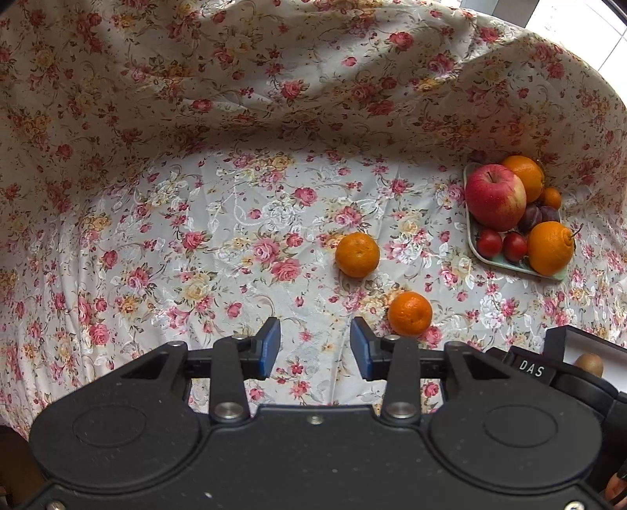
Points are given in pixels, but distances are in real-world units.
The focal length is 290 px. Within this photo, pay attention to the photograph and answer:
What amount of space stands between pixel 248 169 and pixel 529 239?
36.3cm

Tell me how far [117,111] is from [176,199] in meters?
0.156

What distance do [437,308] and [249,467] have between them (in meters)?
0.284

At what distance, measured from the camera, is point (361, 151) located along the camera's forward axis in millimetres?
357

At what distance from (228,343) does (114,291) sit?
26.5 cm

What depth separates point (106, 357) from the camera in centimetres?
24.4

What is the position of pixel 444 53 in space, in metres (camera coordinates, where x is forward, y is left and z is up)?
(0.241, -0.140, 0.222)

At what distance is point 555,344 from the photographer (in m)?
0.253

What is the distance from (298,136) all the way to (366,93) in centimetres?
10.9

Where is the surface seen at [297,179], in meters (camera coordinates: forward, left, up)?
(0.333, 0.022, 0.089)

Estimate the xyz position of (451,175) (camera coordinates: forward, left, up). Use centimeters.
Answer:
(34.8, -17.9, 10.6)

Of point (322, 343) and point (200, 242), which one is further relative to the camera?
point (200, 242)

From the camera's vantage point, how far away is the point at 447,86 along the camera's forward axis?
0.259 metres

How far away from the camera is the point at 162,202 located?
1.032ft

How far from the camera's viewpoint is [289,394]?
0.252m

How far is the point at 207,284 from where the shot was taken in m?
0.285

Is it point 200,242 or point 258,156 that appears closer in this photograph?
point 200,242

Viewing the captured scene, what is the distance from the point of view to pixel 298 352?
267 mm

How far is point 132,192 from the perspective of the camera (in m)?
0.324

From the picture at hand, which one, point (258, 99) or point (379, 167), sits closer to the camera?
point (258, 99)

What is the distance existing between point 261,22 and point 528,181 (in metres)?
0.368
